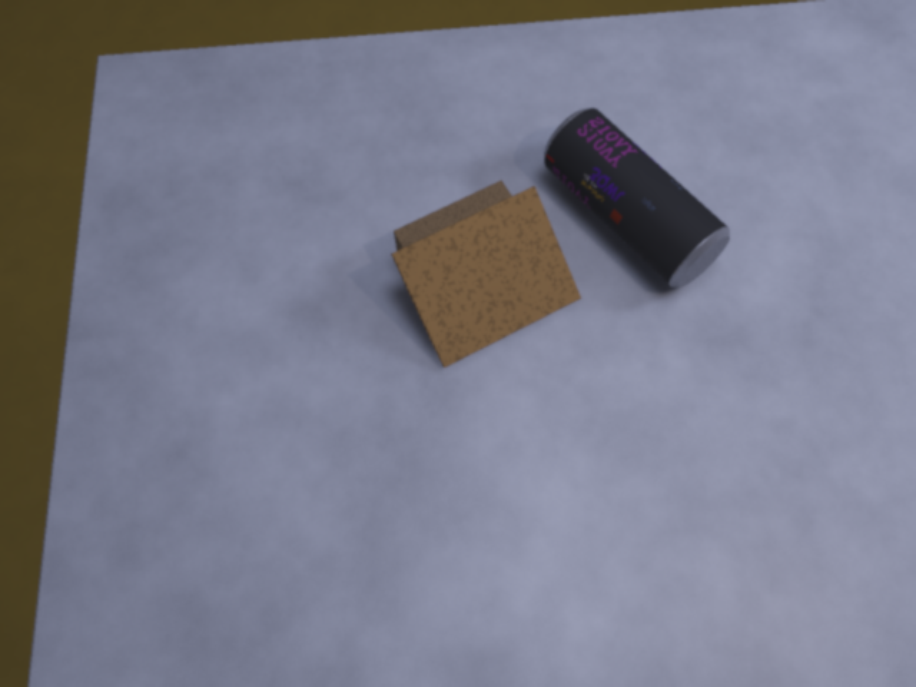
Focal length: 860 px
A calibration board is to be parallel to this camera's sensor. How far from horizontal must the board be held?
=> 24 degrees
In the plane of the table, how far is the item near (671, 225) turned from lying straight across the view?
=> 51 degrees
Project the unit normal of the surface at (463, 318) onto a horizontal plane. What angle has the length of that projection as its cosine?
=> 56 degrees
